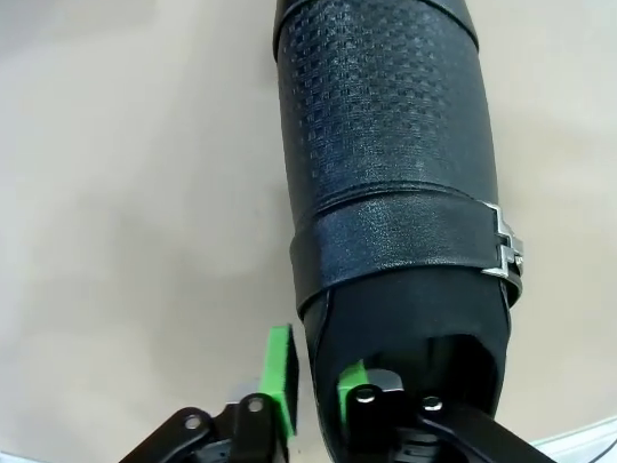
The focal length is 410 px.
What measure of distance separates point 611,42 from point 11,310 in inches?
15.06

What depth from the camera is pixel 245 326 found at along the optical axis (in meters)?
0.212

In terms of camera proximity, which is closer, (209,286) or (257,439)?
(257,439)

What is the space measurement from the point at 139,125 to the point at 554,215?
8.49 inches

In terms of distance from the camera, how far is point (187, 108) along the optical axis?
0.178 m

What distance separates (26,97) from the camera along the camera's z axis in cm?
17.2

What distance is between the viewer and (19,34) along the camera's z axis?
161mm

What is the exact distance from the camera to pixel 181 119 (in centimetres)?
17.9

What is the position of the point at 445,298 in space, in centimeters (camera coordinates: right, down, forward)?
(3.8, 1.9, 11.1)

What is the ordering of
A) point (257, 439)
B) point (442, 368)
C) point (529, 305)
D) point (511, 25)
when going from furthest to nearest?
point (529, 305) → point (511, 25) → point (442, 368) → point (257, 439)

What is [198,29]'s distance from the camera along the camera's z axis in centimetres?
16.7

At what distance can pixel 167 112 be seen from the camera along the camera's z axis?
0.178m

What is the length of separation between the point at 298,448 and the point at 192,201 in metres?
0.166

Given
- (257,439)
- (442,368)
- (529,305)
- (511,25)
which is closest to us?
(257,439)

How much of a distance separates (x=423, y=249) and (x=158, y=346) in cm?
16.5

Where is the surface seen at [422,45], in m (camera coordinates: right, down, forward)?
(0.038, -0.063, 0.128)

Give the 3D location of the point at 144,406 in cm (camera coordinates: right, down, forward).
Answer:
(-10.1, 10.7, 22.8)

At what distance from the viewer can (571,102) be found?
179 millimetres

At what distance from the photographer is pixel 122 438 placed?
0.237m

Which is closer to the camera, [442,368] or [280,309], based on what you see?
[442,368]

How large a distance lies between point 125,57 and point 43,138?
0.060m

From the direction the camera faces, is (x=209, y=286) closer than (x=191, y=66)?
No

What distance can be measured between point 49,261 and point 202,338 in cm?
9.6
